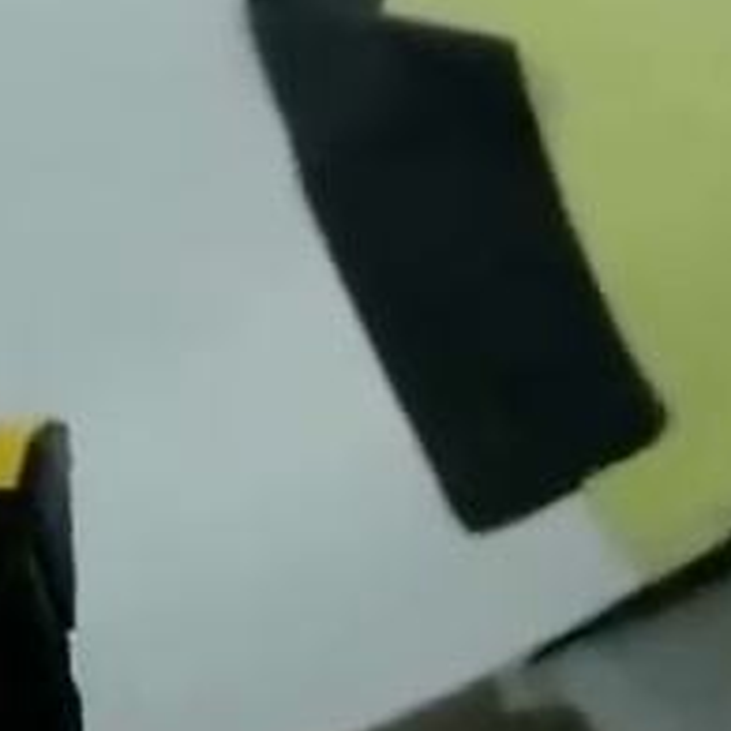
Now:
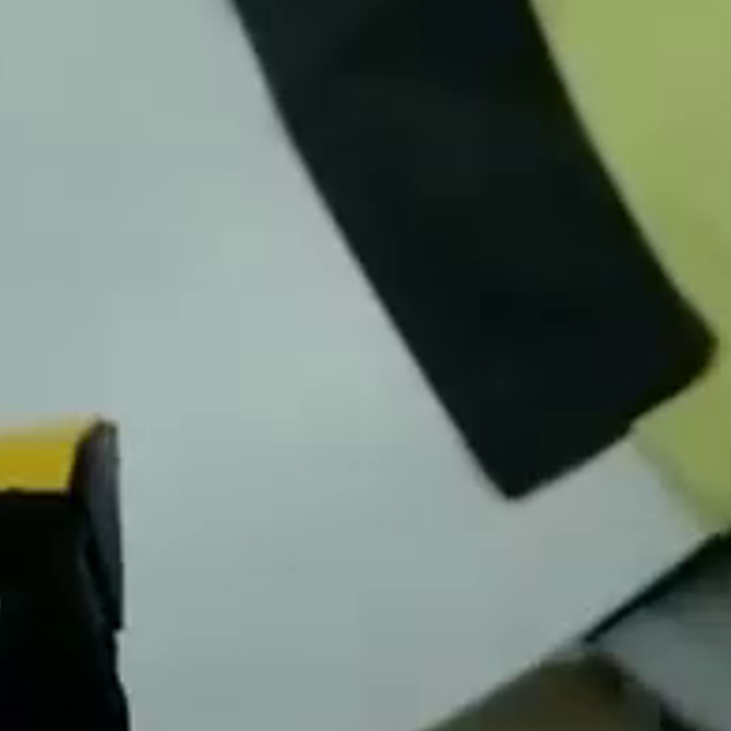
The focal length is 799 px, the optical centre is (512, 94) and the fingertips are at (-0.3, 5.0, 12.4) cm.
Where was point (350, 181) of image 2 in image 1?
[360, 255]
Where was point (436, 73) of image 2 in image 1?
[442, 164]
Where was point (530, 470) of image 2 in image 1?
[493, 511]
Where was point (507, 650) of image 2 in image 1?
[457, 663]
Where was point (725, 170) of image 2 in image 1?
[693, 262]
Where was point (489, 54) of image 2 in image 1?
[489, 148]
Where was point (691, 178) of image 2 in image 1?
[663, 266]
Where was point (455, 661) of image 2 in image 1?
[405, 669]
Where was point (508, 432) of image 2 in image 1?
[478, 477]
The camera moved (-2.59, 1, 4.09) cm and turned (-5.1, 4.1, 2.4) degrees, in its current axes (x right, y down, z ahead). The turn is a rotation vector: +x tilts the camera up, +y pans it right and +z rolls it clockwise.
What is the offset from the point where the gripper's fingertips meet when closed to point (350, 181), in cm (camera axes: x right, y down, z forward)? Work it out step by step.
Match in image 1: (360, 255)
Lens distortion: small
Without the rotation = (360, 255) rotated by (5.1, -4.1, -2.4) degrees = (308, 191)
Shift in x = 308 - 350 = -42 px
Pixels from centre = 308 - 512 = -204 px
Depth = (focal length * move right - pixels from centre * move ahead) / shift = (799 * (-2.59) - (-204) * 4.09) / (-42) = (-2069.41 - (-834.36)) / (-42) = -1235.05 / (-42) = 29.4 cm
Right of the camera = (x - centre x) * depth / focal length = (350 - 512) * 29.4 / 799 = -6.0 cm
Down from the camera = (y - centre y) * depth / focal length = (181 - 94) * 29.4 / 799 = 3.2 cm
Offset = (right, down, depth) - fingertips = (-6.0, 3.2, 29.4) - (-0.3, 5.0, 12.4) = (-5.7, -1.8, 17.0) cm
Is that point where the fingertips would close? no
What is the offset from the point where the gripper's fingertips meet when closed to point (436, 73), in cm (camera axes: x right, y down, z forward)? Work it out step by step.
Match in image 1: (442, 164)
Lens distortion: small
Without the rotation = (442, 164) rotated by (5.1, -4.1, -2.4) degrees = (386, 97)
Shift in x = 386 - 436 = -50 px
Pixels from centre = 386 - 512 = -126 px
Depth = (focal length * move right - pixels from centre * move ahead) / shift = (799 * (-2.59) - (-126) * 4.09) / (-50) = (-2069.41 - (-515.34)) / (-50) = -1554.07 / (-50) = 31.1 cm
Right of the camera = (x - centre x) * depth / focal length = (436 - 512) * 31.1 / 799 = -3.0 cm
Down from the camera = (y - centre y) * depth / focal length = (73 - 94) * 31.1 / 799 = -0.8 cm
Offset = (right, down, depth) - fingertips = (-3.0, -0.8, 31.1) - (-0.3, 5.0, 12.4) = (-2.7, -5.8, 18.7) cm
Is that point where the fingertips would close? no
